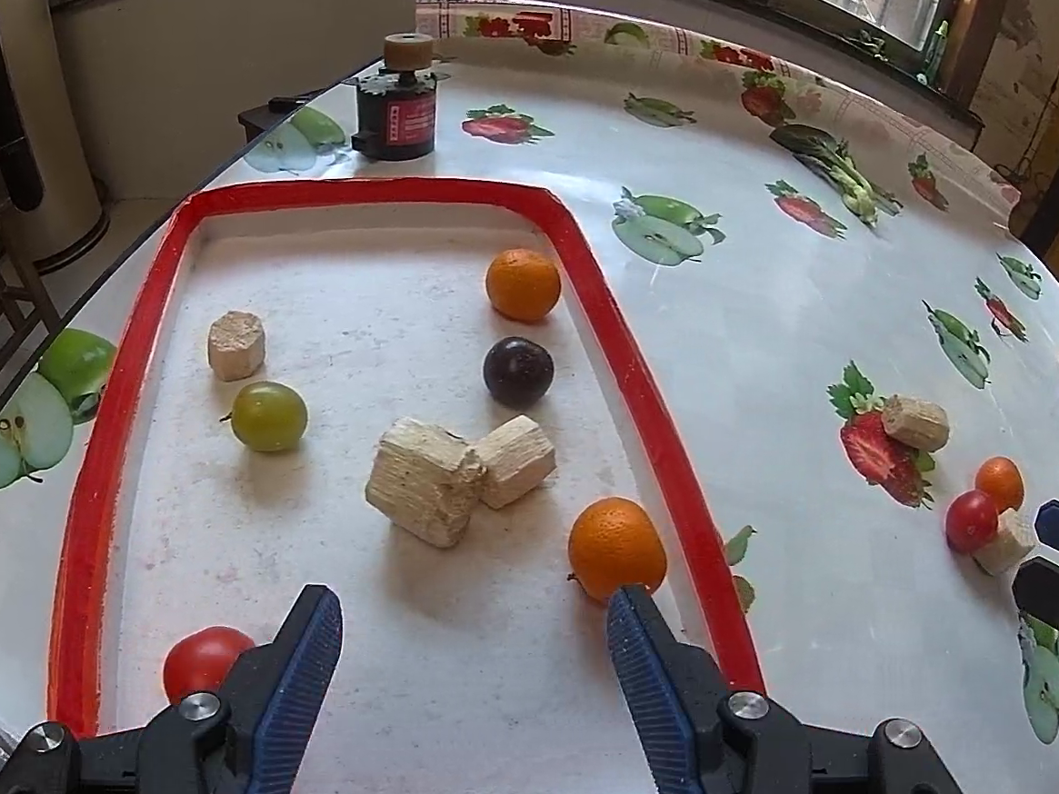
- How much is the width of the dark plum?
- 1.1 inches
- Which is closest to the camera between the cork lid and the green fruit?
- The green fruit
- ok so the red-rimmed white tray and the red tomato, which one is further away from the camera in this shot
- The red-rimmed white tray
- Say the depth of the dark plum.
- 8.5 inches
